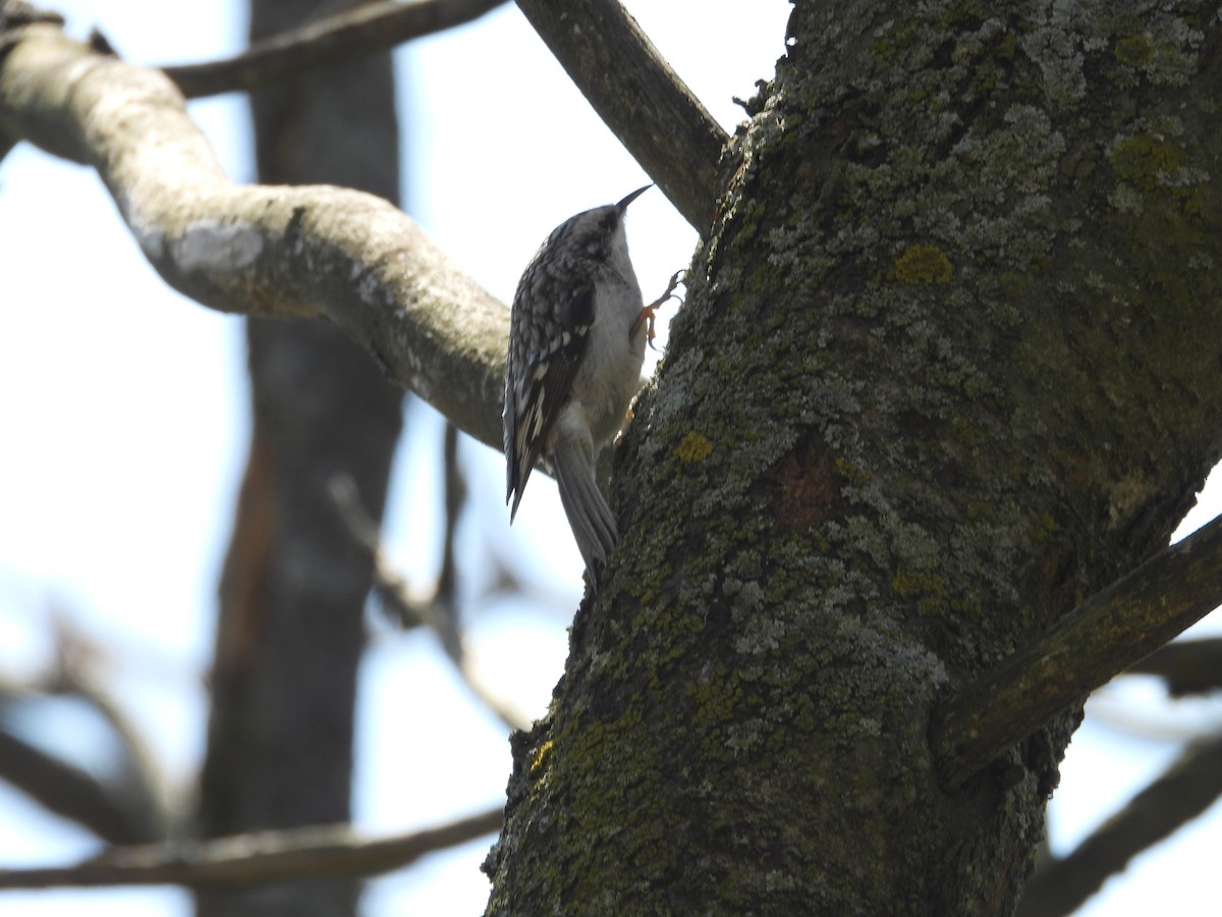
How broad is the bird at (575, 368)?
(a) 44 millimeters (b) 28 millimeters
(a) 44 millimeters

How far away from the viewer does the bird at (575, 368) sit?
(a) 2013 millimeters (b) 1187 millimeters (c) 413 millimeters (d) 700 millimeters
(d) 700 millimeters

